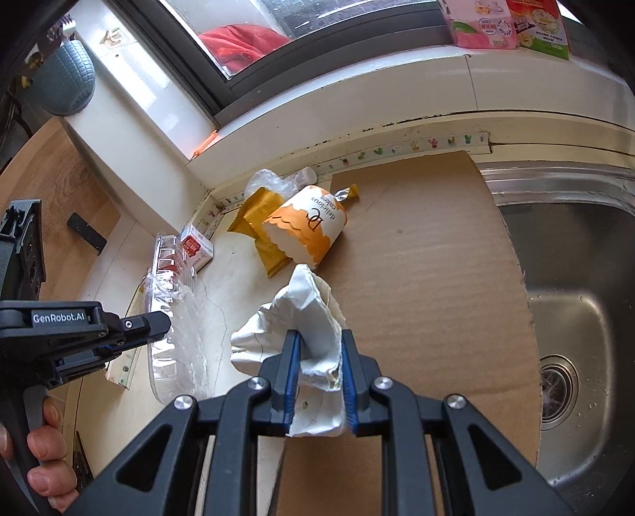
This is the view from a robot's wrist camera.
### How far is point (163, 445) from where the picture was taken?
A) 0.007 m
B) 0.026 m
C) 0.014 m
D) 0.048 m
D

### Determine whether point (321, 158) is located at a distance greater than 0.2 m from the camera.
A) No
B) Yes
B

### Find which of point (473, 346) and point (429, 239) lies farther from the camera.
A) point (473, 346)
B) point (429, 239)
B

